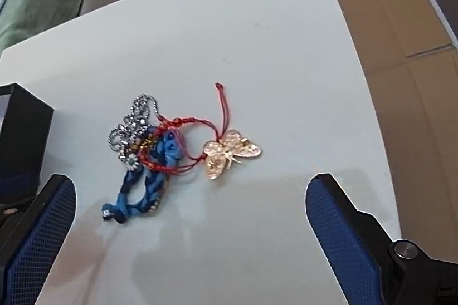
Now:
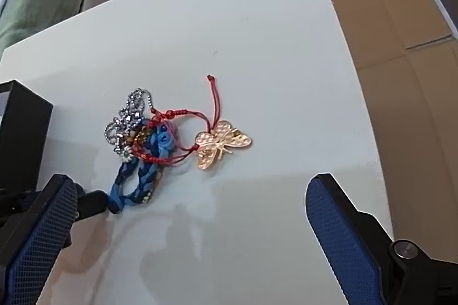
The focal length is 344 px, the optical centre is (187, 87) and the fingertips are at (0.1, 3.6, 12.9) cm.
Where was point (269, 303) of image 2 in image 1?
out of view
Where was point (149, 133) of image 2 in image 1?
[155, 141]
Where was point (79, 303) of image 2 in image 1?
out of view
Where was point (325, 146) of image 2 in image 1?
[333, 151]
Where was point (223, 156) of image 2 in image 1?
[232, 165]
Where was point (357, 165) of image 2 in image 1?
[356, 167]
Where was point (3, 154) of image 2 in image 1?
[3, 158]
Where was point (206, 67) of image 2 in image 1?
[214, 73]
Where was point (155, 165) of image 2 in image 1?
[162, 174]
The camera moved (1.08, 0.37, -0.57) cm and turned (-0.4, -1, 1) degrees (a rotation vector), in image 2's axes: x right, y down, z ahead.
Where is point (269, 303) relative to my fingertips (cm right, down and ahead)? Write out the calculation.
Match in image 1: out of view, so can't triangulate
Depth by eye ≈ 17.6 cm
Right of the camera ≈ 5.0 cm
Down from the camera ≈ 13.2 cm
Offset = (right, down, depth) − fingertips = (5.0, 13.2, 17.6) − (0.1, 3.6, 12.9) = (4.9, 9.6, 4.7) cm
Is that point where the fingertips would close? no
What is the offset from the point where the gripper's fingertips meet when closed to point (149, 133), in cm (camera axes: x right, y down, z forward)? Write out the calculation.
Match in image 1: (155, 141)
Lens distortion: small
Without the rotation = (155, 141) rotated by (0.4, 1, -1) degrees = (162, 139)
Parallax in x = 162 − 149 = 13 px
Pixels from centre = 162 − 187 = -25 px
Depth = (focal length × move right − pixels from centre × move ahead) / parallax = (344 × 1.08 − (-25) × (-0.57)) / 13 = (371.52 − 14.25) / 13 = 357.27 / 13 = 27.5 cm
Right of the camera = (x − centre x) × depth / focal length = (149 − 187) × 27.5 / 344 = -3.0 cm
Down from the camera = (y − centre y) × depth / focal length = (133 − 87) × 27.5 / 344 = 3.7 cm
Offset = (right, down, depth) − fingertips = (-3.0, 3.7, 27.5) − (0.1, 3.6, 12.9) = (-3.1, 0.1, 14.6) cm
Is that point where the fingertips would close? no
